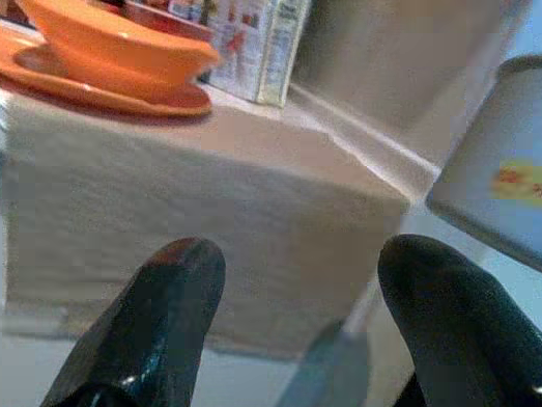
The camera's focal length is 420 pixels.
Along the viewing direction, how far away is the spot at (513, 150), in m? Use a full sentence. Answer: The spot at (513, 150) sits 0.192 metres from the camera.
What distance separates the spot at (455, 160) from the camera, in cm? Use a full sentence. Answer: The estimated depth of the spot at (455, 160) from the camera is 21.7 centimetres.
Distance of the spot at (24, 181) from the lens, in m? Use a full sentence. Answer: The camera sees the spot at (24, 181) at a depth of 0.293 metres.
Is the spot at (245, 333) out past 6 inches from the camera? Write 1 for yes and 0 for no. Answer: 1
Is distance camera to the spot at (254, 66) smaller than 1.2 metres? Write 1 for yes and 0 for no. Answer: 1
